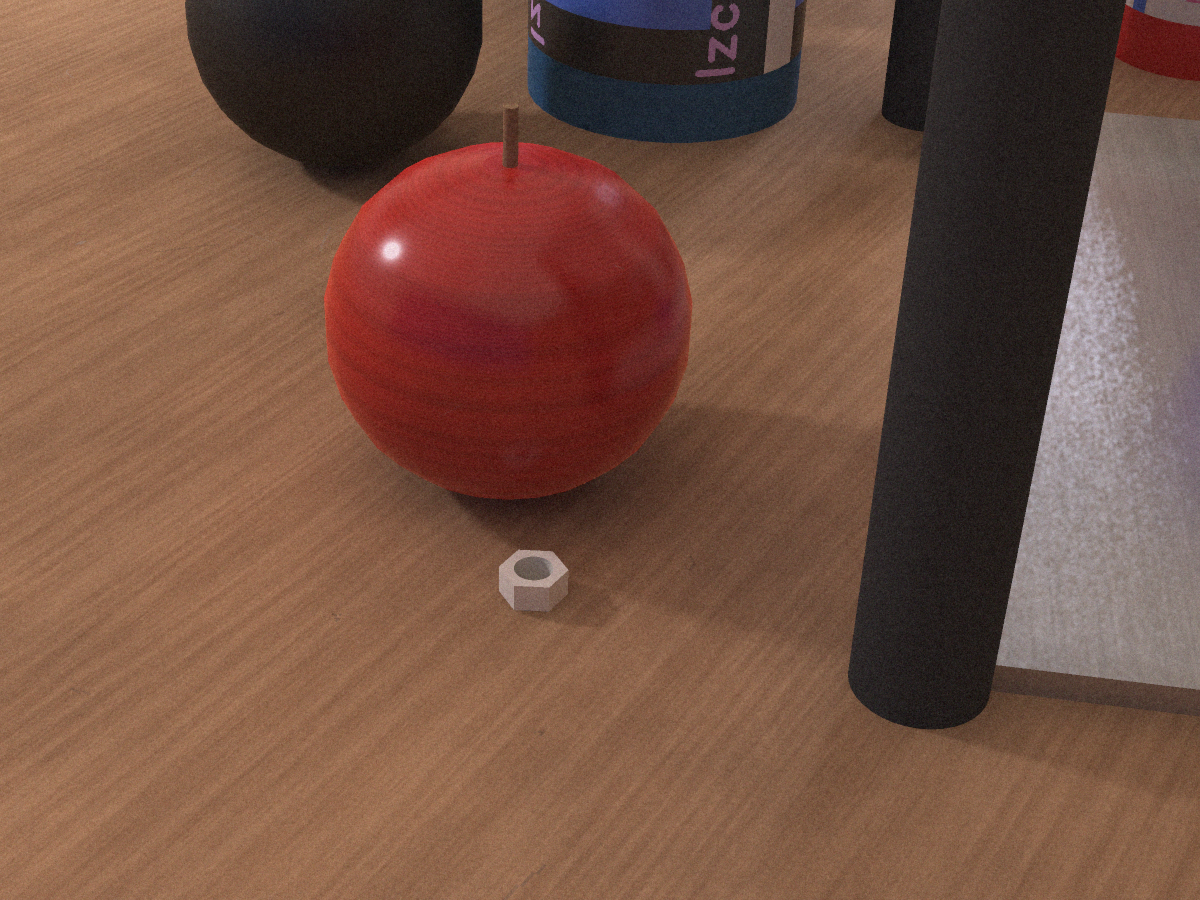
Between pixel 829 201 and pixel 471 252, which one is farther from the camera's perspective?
pixel 829 201

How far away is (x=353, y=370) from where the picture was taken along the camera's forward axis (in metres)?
0.30

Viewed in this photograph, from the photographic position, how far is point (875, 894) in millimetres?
244

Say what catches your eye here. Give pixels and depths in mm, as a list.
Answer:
- nut (533,580): 291 mm

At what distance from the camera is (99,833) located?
0.816 feet

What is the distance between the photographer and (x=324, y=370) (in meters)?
0.35

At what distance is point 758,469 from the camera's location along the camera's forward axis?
329 mm

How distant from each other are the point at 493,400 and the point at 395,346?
0.02 meters

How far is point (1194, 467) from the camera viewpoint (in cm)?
32.5

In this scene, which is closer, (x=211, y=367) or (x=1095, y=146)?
(x=1095, y=146)

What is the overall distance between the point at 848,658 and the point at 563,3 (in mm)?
214

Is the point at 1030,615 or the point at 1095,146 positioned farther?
the point at 1030,615

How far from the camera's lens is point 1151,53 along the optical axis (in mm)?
496

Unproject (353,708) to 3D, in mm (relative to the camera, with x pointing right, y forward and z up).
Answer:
(-36, 272, -38)

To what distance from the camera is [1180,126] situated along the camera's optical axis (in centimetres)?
45.4

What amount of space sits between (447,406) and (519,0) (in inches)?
10.65

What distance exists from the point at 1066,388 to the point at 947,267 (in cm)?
12.2

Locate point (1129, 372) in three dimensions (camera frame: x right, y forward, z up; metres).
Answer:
(0.101, 0.352, 0.015)
